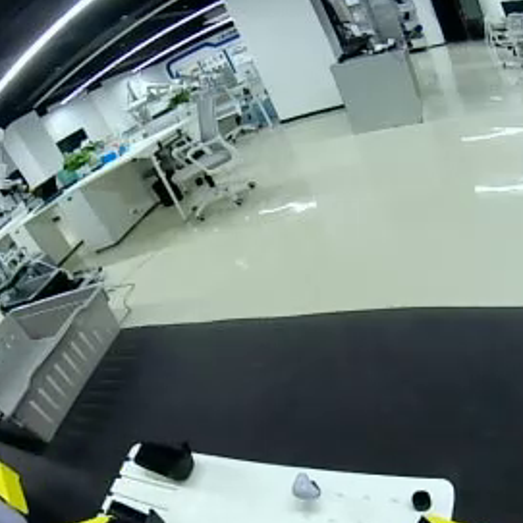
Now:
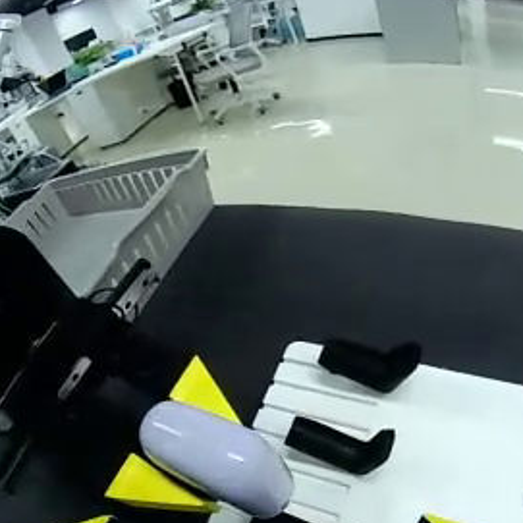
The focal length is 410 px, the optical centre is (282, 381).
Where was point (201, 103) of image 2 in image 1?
[184, 200]
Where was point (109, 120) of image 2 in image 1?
[100, 224]
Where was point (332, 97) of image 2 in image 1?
[305, 178]
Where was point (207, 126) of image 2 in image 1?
[190, 222]
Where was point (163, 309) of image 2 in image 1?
[72, 422]
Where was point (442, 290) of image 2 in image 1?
[254, 386]
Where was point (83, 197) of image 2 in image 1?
[36, 325]
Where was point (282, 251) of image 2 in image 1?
[152, 368]
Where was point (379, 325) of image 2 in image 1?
[198, 424]
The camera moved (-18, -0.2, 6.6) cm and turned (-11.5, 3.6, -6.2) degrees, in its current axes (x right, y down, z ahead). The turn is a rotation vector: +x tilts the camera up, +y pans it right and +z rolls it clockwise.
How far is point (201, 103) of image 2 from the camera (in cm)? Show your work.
Same point in image 1: (184, 200)
Lens distortion: too large to triangulate
Depth ≈ 300.0 cm
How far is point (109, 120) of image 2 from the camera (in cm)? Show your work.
Same point in image 1: (100, 224)
Lens distortion: too large to triangulate
Depth ≈ 294.0 cm
